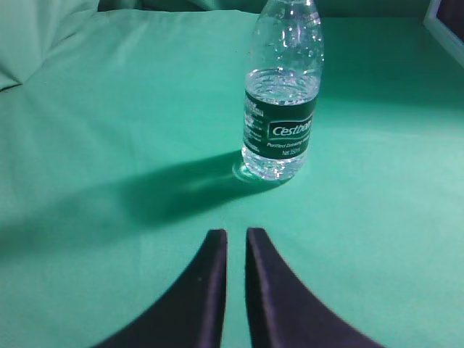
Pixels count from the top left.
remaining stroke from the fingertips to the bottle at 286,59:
6 inches
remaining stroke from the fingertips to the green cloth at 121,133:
11 inches
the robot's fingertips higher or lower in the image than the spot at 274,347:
higher
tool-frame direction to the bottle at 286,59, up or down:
up
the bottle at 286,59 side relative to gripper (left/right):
right
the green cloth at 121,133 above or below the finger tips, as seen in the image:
above
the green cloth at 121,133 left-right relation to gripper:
left
